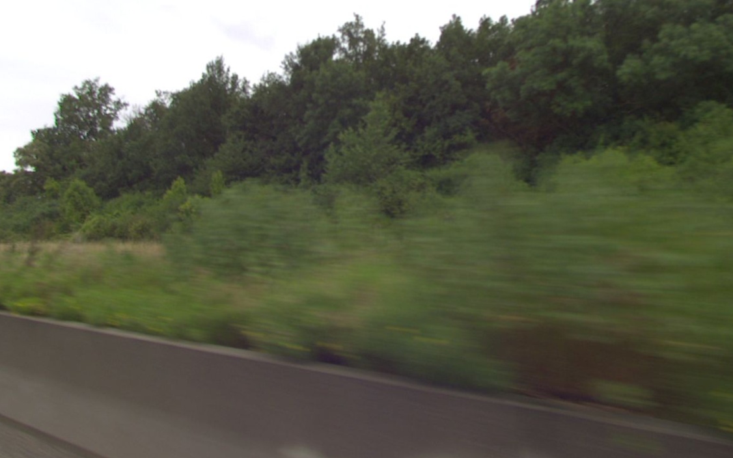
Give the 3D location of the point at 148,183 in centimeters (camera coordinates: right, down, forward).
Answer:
(-2360, -479, 6820)

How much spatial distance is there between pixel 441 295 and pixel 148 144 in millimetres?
71034

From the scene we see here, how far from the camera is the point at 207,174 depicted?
185ft

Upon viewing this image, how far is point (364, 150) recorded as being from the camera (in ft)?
135

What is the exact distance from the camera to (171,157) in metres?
64.6

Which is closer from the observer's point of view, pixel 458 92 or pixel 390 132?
pixel 390 132

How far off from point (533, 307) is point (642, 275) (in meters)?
0.67

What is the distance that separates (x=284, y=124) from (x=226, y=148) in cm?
555

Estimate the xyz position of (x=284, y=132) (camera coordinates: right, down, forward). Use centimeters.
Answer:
(-725, -818, 5606)

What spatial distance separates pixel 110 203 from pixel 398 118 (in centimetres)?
3323

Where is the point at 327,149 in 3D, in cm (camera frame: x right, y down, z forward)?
(-316, -619, 5176)

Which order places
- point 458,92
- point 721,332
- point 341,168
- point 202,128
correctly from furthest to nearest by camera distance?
point 202,128 → point 458,92 → point 341,168 → point 721,332

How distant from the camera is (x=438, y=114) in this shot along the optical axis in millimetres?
46952

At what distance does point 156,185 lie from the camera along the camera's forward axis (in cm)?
6805

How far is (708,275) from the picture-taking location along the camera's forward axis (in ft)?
7.89

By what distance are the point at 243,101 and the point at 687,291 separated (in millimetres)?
59772

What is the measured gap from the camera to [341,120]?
50264 millimetres

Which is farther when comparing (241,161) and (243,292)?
(241,161)

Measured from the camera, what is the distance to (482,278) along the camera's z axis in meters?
3.44

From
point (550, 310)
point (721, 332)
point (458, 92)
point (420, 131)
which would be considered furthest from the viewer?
point (420, 131)

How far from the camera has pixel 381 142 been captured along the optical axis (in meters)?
42.8

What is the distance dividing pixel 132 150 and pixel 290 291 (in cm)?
7024

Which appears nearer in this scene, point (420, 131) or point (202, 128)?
point (420, 131)
